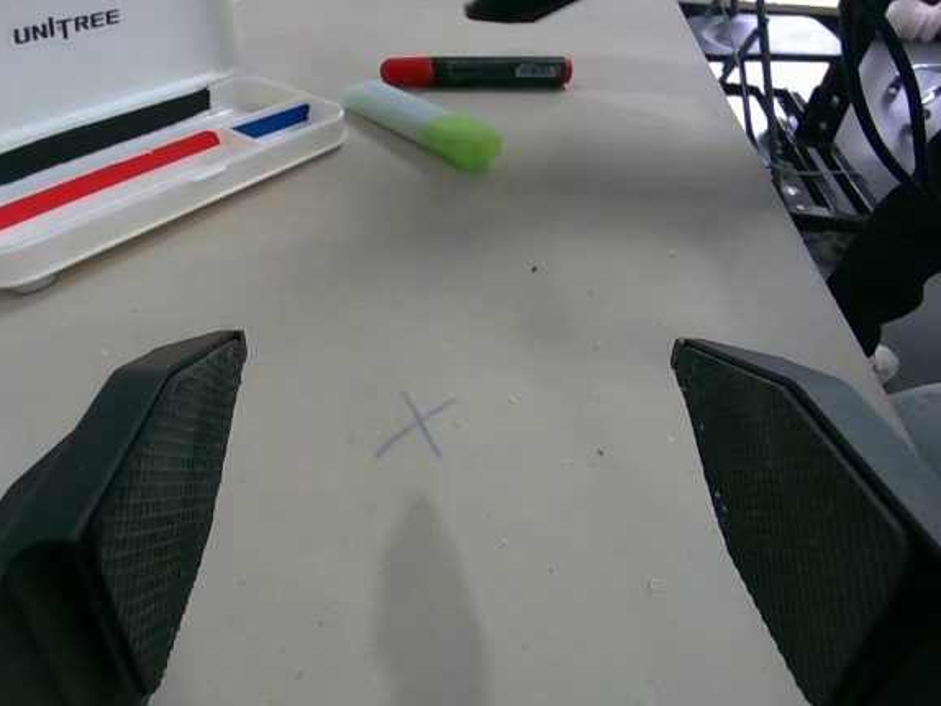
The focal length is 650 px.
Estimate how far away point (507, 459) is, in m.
0.187
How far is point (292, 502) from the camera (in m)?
0.174
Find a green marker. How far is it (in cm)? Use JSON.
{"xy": [427, 123], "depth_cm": 34.2}
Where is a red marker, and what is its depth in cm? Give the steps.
Pixel: (476, 72)
Edges: (381, 72), (571, 72)
Apparent size = 571 - 381 = 190 px
Real size ≈ 12.8 cm
Depth = focal length * real size / apparent size = 650 * 12.8 / 190 = 43.8 cm
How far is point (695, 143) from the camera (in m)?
0.376
